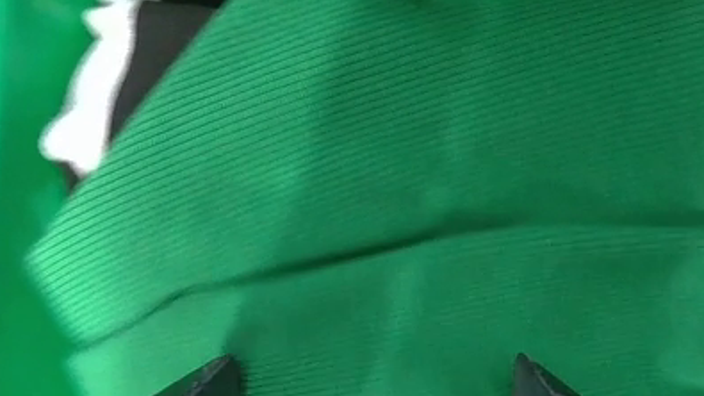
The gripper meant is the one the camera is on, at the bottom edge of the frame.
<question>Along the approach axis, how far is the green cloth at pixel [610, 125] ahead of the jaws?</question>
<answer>2.9 cm</answer>
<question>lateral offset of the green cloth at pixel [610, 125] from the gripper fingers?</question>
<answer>right 4.6 cm</answer>
